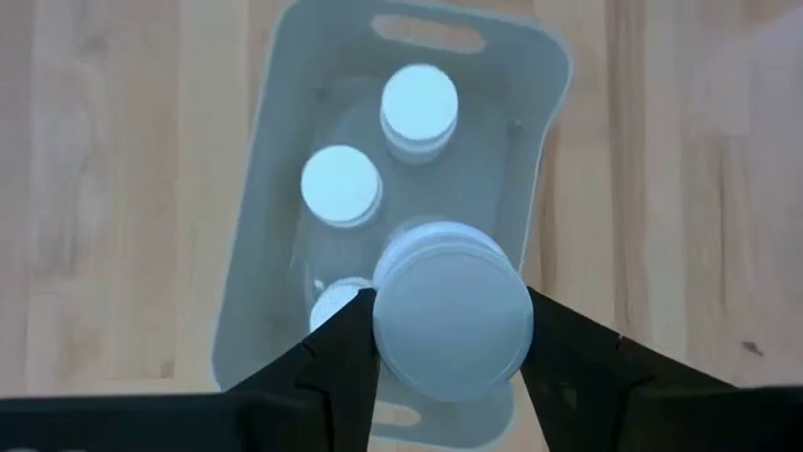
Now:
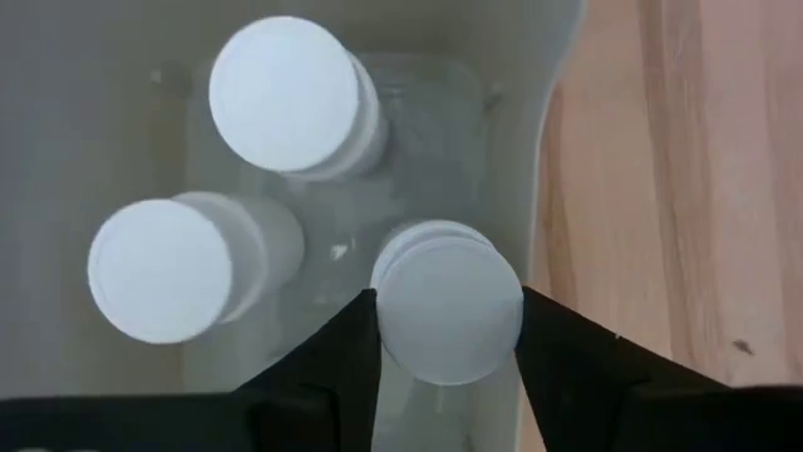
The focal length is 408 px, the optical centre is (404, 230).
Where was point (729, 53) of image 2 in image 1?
[661, 121]
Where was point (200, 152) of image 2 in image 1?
[322, 135]
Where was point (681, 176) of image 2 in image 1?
[628, 192]
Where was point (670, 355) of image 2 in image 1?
[613, 310]
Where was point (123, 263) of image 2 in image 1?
[326, 172]
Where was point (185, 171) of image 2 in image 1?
[309, 146]
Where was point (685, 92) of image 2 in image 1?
[633, 141]
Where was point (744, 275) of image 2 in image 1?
[664, 262]
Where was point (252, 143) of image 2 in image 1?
[404, 121]
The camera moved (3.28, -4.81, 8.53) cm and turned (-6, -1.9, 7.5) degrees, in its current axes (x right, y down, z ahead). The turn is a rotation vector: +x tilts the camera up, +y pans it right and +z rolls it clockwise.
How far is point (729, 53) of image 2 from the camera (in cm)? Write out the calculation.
Same point in image 1: (661, 121)
Lens distortion: small
Without the rotation = (661, 121) rotated by (6, 1.9, -7.5) degrees = (671, 35)
Parallax in x = 671 − 729 = -58 px
Pixels from centre = 671 − 404 = 267 px
Depth = (focal length × move right − pixels from centre × move ahead) / parallax = (408 × 3.28 − 267 × 8.53) / (-58) = (1338.24 − 2277.51) / (-58) = -939.27 / (-58) = 16.2 cm
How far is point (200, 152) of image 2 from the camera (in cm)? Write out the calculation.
Same point in image 1: (322, 135)
Lens distortion: small
Without the rotation = (322, 135) rotated by (6, 1.9, -7.5) degrees = (319, 101)
Parallax in x = 319 − 200 = 119 px
Pixels from centre = 319 − 404 = -85 px
Depth = (focal length × move right − pixels from centre × move ahead) / parallax = (408 × 3.28 − (-85) × 8.53) / 119 = (1338.24 − (-725.05)) / 119 = 2063.29 / 119 = 17.3 cm
